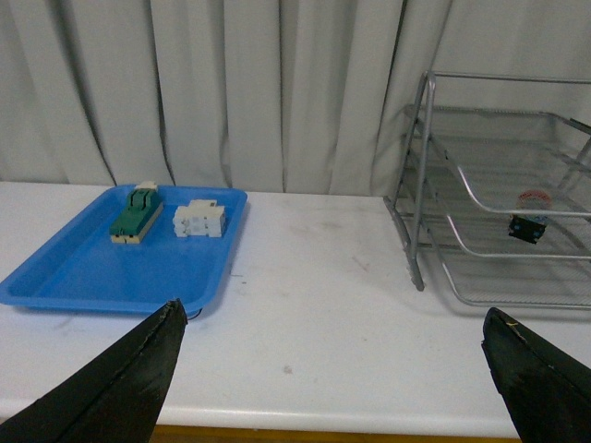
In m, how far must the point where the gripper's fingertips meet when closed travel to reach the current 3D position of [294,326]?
0.36

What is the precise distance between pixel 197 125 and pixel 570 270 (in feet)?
2.17

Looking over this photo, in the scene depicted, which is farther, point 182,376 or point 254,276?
point 254,276

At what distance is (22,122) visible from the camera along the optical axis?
68.7cm

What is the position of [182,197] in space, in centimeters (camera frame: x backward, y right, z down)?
(-69.9, -21.4, -5.5)

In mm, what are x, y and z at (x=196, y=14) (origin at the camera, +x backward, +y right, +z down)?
(-564, -153, -328)

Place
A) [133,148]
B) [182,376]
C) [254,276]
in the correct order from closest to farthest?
[182,376] < [254,276] < [133,148]

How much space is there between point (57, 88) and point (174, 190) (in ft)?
0.85

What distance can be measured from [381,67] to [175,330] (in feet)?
1.97

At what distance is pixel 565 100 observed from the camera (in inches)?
24.38

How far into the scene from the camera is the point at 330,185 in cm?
74.3

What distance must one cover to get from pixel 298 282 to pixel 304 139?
0.29m

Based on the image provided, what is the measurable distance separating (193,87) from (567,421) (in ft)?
2.20

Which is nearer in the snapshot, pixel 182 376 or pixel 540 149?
pixel 182 376

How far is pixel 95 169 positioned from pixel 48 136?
98 millimetres

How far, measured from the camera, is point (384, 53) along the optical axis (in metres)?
0.58

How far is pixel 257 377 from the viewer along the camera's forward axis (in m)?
0.38

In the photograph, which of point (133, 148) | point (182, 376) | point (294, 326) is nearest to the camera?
point (182, 376)

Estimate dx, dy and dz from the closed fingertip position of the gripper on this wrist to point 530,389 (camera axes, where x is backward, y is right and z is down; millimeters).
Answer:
(20, 43, 15)

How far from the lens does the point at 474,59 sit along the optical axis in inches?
23.13

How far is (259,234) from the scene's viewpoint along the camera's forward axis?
2.030 feet

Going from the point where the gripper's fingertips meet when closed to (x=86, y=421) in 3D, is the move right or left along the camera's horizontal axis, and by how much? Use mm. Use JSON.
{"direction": "left", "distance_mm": 44}

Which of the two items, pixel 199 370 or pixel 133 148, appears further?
pixel 133 148

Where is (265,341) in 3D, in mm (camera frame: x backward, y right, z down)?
(-425, -34, 133)

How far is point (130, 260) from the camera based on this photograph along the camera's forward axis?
0.55m

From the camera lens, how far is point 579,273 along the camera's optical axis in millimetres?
549

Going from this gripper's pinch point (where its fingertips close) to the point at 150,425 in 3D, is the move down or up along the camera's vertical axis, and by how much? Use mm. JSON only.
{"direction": "down", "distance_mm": 24}
